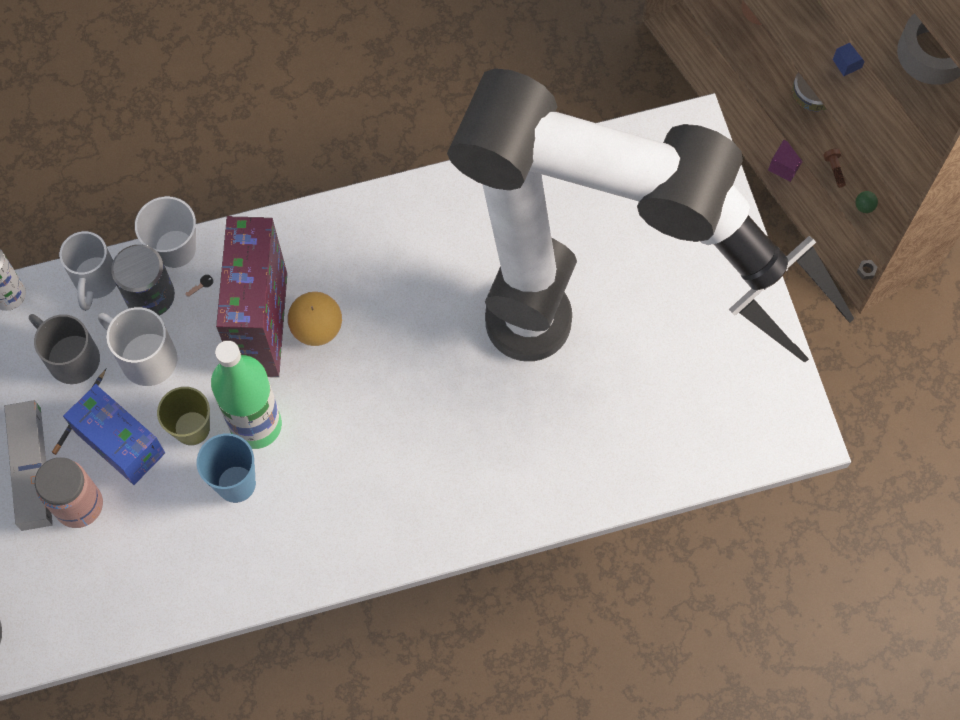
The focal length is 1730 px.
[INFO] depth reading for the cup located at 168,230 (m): 2.61
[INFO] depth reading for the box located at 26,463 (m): 2.45
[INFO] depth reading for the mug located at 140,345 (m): 2.55
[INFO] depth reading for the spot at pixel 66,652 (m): 2.39
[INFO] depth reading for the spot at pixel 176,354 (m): 2.54
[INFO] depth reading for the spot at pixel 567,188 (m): 2.64
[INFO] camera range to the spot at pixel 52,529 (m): 2.45
